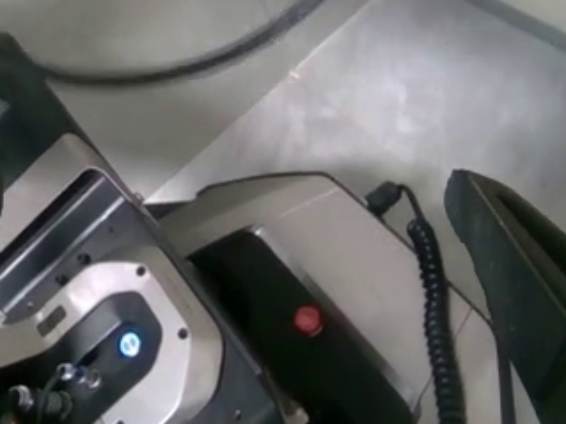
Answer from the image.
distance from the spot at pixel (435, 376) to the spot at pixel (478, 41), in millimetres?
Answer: 553 mm
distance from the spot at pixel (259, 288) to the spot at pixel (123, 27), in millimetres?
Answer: 394 mm
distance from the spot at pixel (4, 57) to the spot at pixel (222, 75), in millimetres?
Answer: 428 mm
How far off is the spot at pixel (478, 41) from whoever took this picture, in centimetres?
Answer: 91.9 cm
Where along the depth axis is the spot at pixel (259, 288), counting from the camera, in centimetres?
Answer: 64.8 cm
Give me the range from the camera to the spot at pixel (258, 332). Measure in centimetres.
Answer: 63.6 cm
